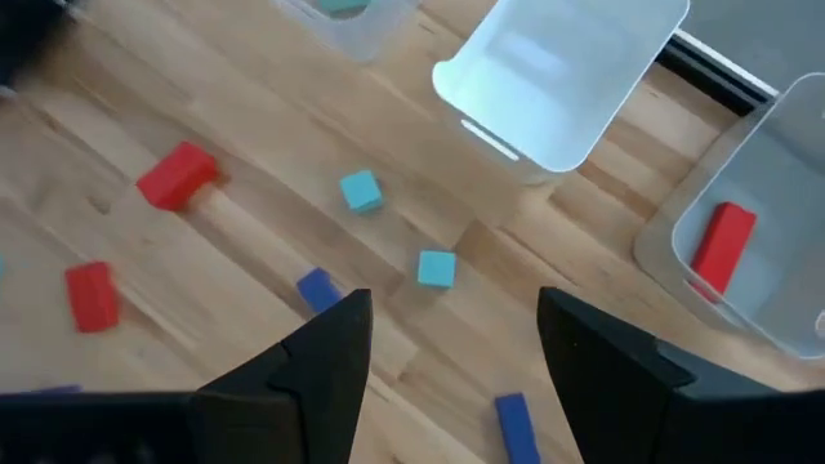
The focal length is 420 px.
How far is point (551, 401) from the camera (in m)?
0.371
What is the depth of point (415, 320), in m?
0.383
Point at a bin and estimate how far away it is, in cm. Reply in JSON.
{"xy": [761, 169], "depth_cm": 39.3}
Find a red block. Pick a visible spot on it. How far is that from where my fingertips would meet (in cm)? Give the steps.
Where the fingertips would meet: pixel (461, 305), depth ≈ 10.9 cm
Red block: pixel (184, 169), depth ≈ 37.9 cm
Forward = object depth − fingertip depth = 37.9 − 10.9 = 27.0 cm
Right of the fingertips ≈ -22.6 cm
Down from the fingertips ≈ -7.7 cm
Total distance = √(forward² + right² + down²) = √(27.0² + (-22.6)² + (-7.7)²) = 36.0 cm
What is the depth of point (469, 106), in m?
0.408
